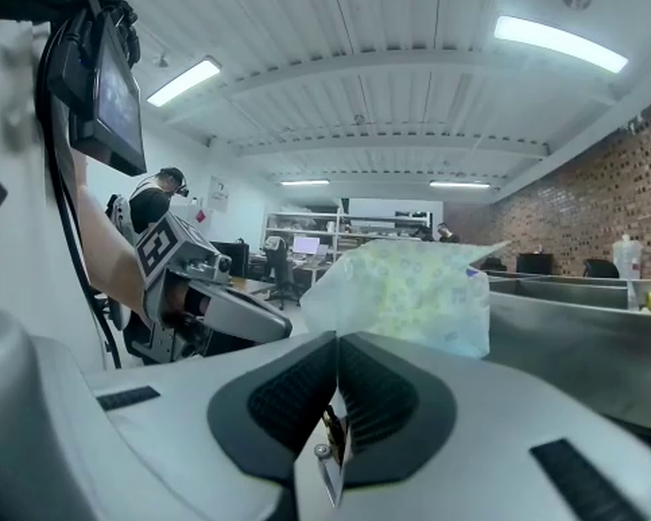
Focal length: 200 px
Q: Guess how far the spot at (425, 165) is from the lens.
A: 2.99 meters
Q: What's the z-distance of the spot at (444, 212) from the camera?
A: 3.45 meters
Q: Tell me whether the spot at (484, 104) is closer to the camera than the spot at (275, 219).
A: yes
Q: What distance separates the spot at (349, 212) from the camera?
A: 3.78 meters
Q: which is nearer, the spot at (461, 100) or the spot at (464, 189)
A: the spot at (461, 100)
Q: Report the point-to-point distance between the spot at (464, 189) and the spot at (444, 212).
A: 0.59 meters
